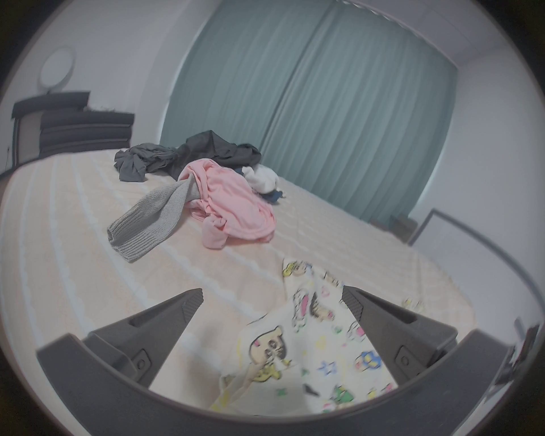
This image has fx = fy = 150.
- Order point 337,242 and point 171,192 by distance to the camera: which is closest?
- point 171,192
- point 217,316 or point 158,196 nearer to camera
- point 217,316
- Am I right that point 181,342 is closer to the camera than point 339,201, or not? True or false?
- true
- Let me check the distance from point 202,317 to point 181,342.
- 3.9 cm
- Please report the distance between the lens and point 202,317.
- 14.3 cm
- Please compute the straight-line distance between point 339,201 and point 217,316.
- 149.3 cm
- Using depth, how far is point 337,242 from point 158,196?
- 54.2 cm
